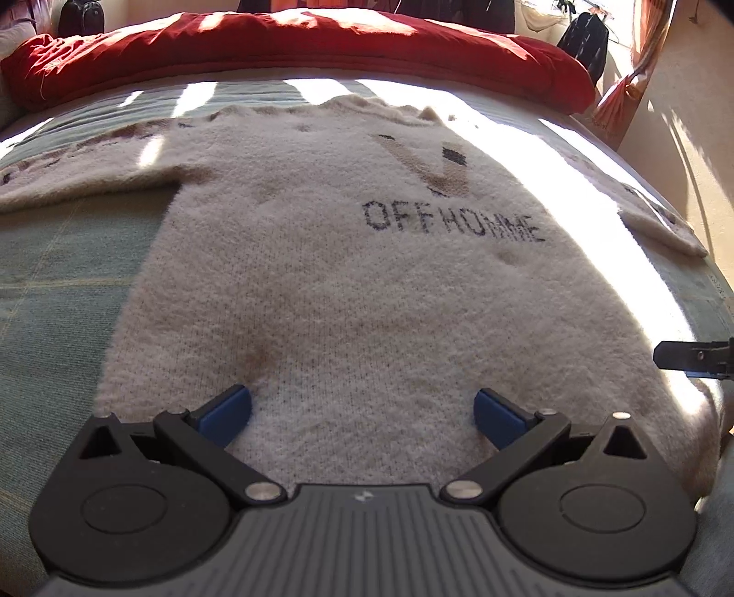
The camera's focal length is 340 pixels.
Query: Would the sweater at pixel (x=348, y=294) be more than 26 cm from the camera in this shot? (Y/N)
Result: N
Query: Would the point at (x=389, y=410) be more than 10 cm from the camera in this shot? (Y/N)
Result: Y
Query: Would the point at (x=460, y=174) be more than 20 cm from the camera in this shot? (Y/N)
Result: Y
